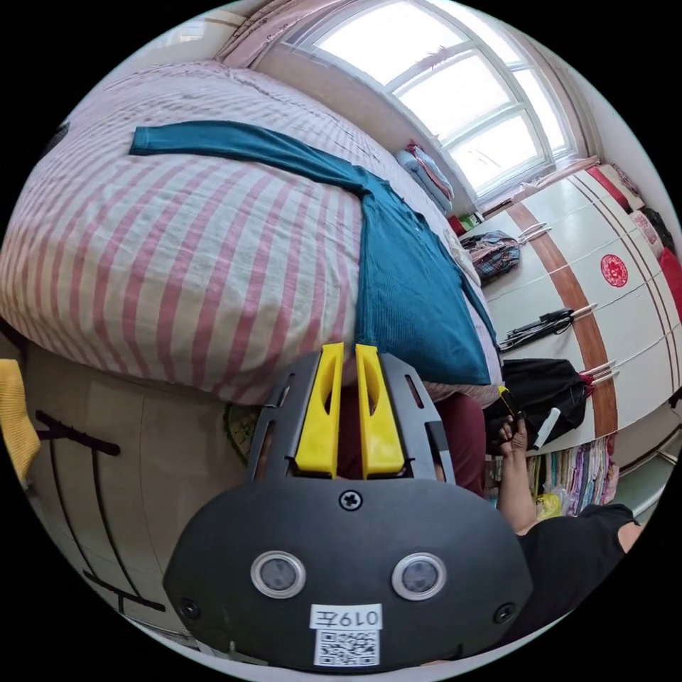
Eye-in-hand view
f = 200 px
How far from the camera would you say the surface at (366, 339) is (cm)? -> ~32.2 centimetres
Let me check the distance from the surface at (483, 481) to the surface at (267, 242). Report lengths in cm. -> ~84.2 centimetres
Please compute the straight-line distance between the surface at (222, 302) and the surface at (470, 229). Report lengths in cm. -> ~357.8 centimetres
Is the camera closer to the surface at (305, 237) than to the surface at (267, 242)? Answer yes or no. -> no
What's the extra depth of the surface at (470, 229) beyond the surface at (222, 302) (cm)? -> ~224.4 centimetres
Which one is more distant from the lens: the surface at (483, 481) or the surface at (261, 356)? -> the surface at (483, 481)
